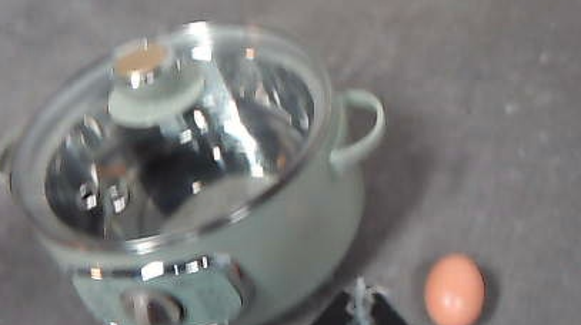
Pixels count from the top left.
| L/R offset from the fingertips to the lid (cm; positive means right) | -16 |
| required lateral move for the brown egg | right |
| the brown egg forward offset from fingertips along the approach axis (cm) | 28 |
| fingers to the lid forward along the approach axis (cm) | 41 |
